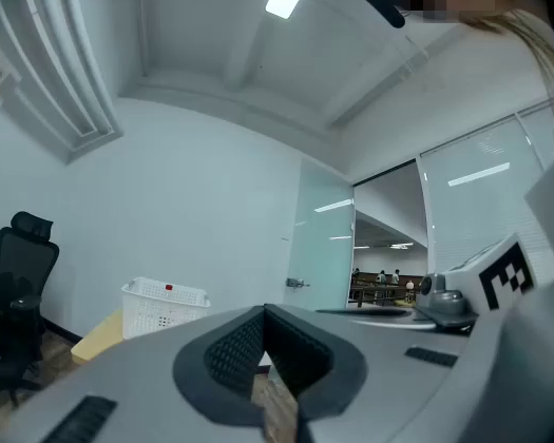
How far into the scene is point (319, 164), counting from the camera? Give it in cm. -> 204cm
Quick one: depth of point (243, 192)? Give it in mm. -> 1505mm
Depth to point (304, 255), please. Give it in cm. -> 166cm
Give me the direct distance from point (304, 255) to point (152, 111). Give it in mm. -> 2272mm
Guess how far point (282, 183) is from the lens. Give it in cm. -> 173cm
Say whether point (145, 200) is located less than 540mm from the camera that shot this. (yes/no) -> No
